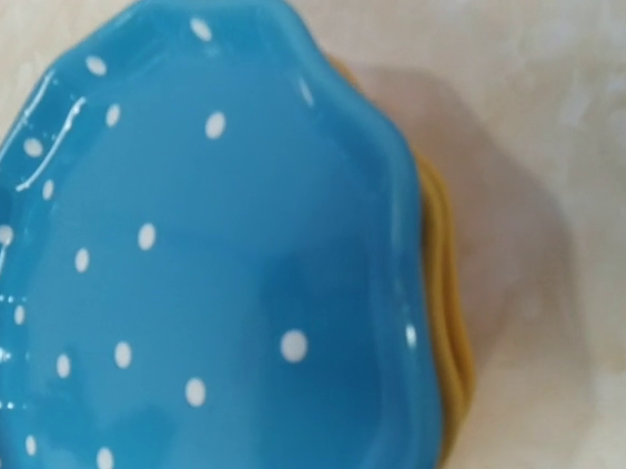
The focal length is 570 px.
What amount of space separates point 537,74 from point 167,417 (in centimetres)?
14.1

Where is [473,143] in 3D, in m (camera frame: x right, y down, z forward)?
(0.047, -0.027, 0.161)

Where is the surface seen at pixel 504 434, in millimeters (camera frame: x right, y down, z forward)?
(54, 56, 150)

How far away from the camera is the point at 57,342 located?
178mm

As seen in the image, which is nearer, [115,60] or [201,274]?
[201,274]

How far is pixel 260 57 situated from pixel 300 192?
0.119ft

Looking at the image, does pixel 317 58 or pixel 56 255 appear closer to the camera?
pixel 317 58

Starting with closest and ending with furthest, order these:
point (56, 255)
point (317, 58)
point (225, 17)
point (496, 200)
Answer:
point (317, 58), point (225, 17), point (496, 200), point (56, 255)

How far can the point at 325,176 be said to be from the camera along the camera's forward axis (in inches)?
4.79

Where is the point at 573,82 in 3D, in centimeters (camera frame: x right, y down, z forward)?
(7.4, -4.3, 14.9)

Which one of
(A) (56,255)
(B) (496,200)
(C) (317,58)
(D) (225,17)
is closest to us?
(C) (317,58)

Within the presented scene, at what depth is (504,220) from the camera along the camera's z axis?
0.156m

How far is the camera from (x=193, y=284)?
0.144m

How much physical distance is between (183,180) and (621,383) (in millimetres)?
130

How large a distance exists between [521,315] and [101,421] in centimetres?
12.6

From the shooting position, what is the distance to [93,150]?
0.179m

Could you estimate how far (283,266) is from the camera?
127 millimetres

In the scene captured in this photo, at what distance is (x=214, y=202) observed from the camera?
0.143 metres

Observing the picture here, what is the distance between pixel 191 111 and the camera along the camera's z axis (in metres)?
0.153

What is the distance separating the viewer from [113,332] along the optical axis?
16.1 centimetres

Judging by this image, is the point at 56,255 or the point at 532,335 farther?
the point at 56,255

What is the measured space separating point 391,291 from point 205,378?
6.2 cm
